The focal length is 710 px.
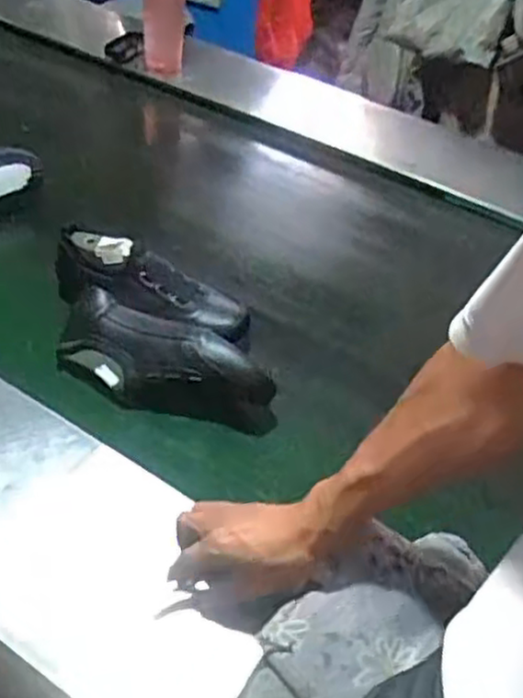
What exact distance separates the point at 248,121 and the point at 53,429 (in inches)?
33.43

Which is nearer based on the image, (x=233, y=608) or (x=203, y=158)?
(x=233, y=608)

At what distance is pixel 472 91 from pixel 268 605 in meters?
1.29

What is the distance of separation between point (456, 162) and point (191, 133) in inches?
22.43

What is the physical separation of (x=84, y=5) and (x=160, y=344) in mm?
1565

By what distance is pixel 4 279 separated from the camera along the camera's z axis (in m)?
1.15

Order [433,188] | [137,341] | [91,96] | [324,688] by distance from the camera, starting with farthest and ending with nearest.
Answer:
[91,96] > [433,188] > [137,341] > [324,688]

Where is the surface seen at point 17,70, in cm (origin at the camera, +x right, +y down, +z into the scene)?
(-50.2, -57.0, 146.0)

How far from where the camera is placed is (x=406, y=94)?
5.539 feet

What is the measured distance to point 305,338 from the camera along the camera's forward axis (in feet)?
3.28

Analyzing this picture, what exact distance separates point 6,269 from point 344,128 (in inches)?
30.46

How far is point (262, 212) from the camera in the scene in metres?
1.31

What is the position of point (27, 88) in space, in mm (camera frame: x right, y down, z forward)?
(-484, -533, 1462)

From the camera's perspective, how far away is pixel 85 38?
218.8cm

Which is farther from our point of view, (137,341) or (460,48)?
(460,48)

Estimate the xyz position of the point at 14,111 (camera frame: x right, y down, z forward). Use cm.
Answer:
(-51.3, -48.8, 146.5)

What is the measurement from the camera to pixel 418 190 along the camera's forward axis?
125.5 cm

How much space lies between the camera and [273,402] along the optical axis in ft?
2.88

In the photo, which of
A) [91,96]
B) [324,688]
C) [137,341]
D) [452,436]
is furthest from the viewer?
[91,96]

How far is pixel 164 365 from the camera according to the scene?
0.83 meters

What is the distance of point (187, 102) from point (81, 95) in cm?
23.6

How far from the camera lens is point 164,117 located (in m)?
1.42

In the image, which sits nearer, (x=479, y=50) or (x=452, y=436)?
(x=452, y=436)
